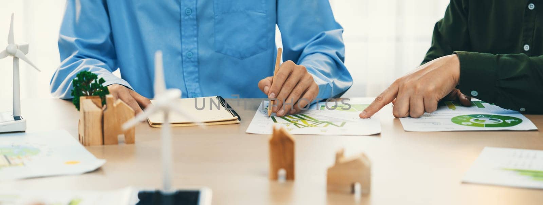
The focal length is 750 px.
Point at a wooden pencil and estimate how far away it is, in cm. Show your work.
Location: (275, 73)
Edge pixels: (268, 117), (279, 47)
Size in the image = sqrt((279 - 268)^2 + (117 - 47)^2) = 71 px
Physical size ≈ 12.2 cm
Distance from the camera = focal length * physical size / size in the image = 750 * 12.2 / 71 = 128.9 cm
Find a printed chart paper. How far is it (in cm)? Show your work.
Location: (468, 119)
Edge pixels: (399, 120), (529, 120)
Size in the image = 529 - 399 = 130 px
Physical size ≈ 22.3 cm
Distance from the camera = focal length * physical size / size in the image = 750 * 22.3 / 130 = 128.7 cm
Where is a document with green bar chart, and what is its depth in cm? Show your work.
Location: (320, 119)
Edge pixels: (251, 121), (378, 117)
Size in the image = sqrt((378 - 251)^2 + (121 - 117)^2) = 127 px
Physical size ≈ 22.0 cm
Distance from the camera = focal length * physical size / size in the image = 750 * 22.0 / 127 = 129.9 cm
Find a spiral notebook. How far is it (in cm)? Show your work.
Location: (199, 112)
Edge pixels: (147, 119), (235, 111)
Size in the image = sqrt((235 - 147)^2 + (119 - 111)^2) = 88 px
Physical size ≈ 15.9 cm
Distance from the camera = focal length * physical size / size in the image = 750 * 15.9 / 88 = 135.5 cm
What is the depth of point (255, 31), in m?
1.741
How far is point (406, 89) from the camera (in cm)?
133.9
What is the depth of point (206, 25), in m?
1.708
